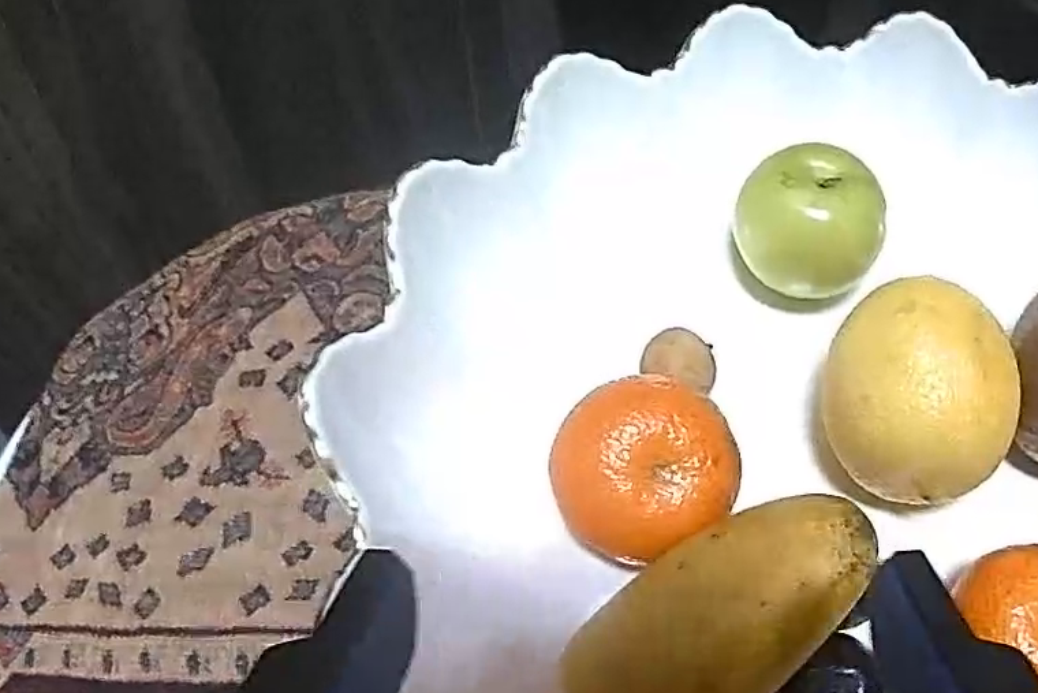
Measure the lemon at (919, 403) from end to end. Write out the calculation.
Real size ≈ 5.8 cm
Opposite edges: (919, 278), (919, 503)
Size in pixels = 503 - 278 = 225 px
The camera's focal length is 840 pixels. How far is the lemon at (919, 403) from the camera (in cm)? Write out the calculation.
Distance = focal length * real size / size in pixels = 840 * 5.8 / 225 = 21.7 cm
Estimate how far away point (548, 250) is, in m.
0.239
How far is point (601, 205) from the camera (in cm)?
24.8
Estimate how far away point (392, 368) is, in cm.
19.6
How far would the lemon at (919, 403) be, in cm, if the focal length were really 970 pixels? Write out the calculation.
Distance = focal length * real size / size in pixels = 970 * 5.8 / 225 = 25.0 cm
